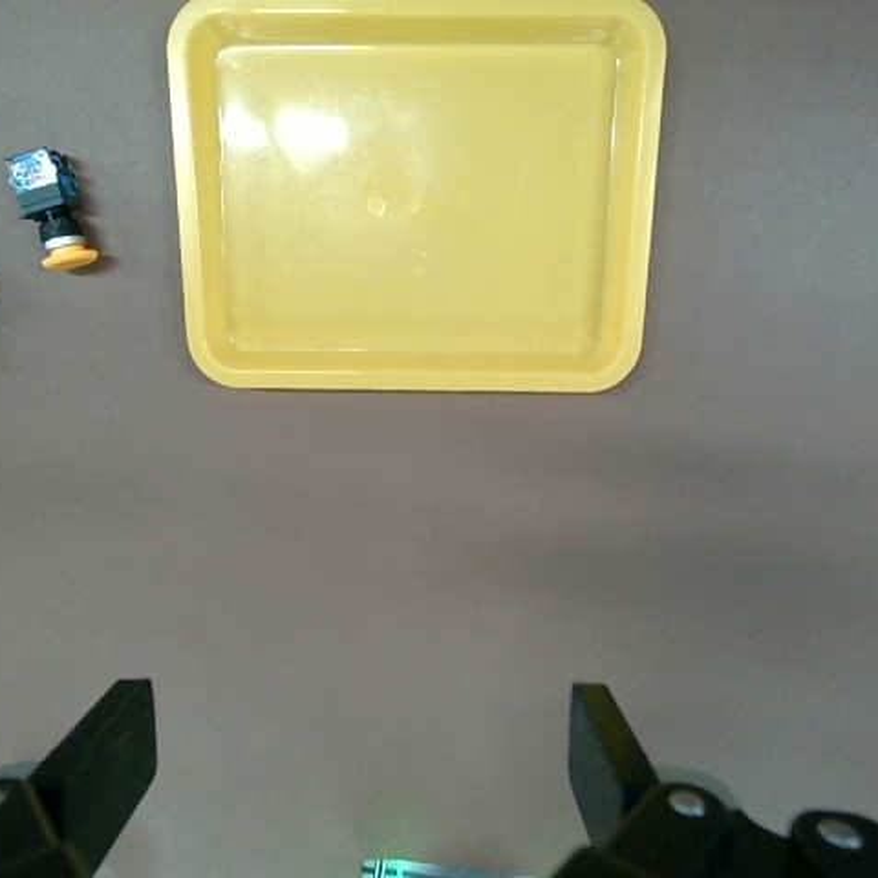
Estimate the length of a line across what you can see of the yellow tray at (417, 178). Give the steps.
Physical size ~ 33.4 cm
Edge pixels: (178, 195), (652, 195)
Apparent size = 652 - 178 = 474 px
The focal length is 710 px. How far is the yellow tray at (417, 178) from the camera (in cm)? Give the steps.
Distance from the camera = focal length * physical size / apparent size = 710 * 33.4 / 474 = 50.0 cm
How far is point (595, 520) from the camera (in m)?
0.58
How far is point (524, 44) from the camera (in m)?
0.49
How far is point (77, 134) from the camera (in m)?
0.52
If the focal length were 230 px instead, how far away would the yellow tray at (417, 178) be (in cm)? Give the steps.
Distance from the camera = focal length * physical size / apparent size = 230 * 33.4 / 474 = 16.2 cm
